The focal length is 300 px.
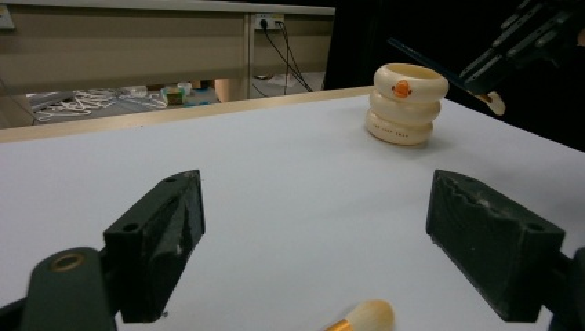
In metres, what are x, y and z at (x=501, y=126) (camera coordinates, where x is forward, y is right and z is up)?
(0.541, 0.381, 0.072)

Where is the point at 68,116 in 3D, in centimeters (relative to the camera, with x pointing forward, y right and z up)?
(190.6, -143.9, 31.6)

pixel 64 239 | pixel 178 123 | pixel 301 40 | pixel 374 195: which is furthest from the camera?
pixel 301 40

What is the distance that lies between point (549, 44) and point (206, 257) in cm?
34.9

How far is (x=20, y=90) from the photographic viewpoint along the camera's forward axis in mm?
1328

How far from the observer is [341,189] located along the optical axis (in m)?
0.345

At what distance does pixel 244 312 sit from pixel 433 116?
14.40 inches

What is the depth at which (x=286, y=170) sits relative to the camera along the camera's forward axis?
36.9cm

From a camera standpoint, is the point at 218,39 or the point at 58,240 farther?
the point at 218,39

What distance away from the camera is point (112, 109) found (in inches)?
80.51

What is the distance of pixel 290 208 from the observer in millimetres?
309

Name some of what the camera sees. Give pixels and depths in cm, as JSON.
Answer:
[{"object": "cream ringed holder", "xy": [406, 104], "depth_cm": 41.2}]

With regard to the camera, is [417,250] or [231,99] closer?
[417,250]

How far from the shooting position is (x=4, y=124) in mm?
1366

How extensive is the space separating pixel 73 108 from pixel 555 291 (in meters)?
2.514

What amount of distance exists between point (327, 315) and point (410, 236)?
0.402 ft

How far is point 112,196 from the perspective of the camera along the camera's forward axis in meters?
0.299

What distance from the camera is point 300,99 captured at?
0.639 metres
